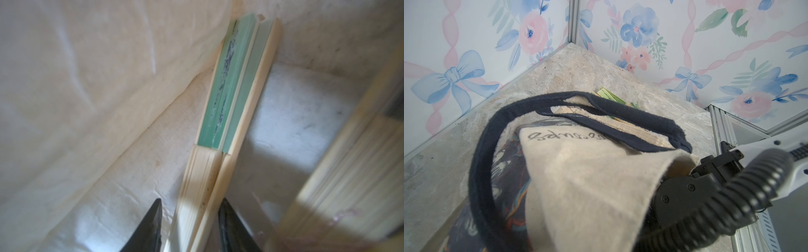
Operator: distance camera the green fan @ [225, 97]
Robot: The distance between the camera and the green fan @ [225, 97] comes out to 9.2 centimetres.
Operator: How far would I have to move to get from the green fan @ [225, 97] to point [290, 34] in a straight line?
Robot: Measured in 3D, the distance from the green fan @ [225, 97] to point [290, 34] is 6.1 centimetres.
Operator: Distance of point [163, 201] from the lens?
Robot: Point [163, 201] has a depth from the camera of 12.1 centimetres.
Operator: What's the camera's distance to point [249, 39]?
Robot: From where the picture was taken, point [249, 39] is about 9.1 centimetres away.
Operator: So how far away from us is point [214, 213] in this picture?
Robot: The distance between the lens and point [214, 213] is 8.5 centimetres.
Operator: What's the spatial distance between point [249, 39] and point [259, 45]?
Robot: The straight-line distance between point [249, 39] and point [259, 45] is 0.8 centimetres.
